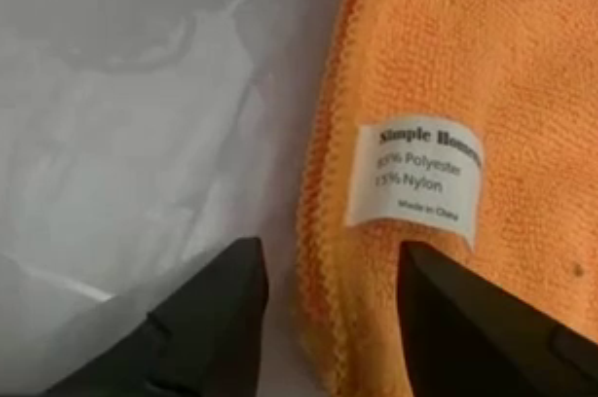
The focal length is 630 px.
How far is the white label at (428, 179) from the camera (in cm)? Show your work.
True size: about 2.4 cm
Endpoints: (354, 168), (479, 187)
Apparent size = sqrt((479 - 354)^2 + (187 - 168)^2) = 126 px
Depth = focal length * true size / apparent size = 630 * 2.4 / 126 = 12.0 cm
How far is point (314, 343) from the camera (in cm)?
11.3
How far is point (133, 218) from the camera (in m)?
0.110
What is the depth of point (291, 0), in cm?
13.7
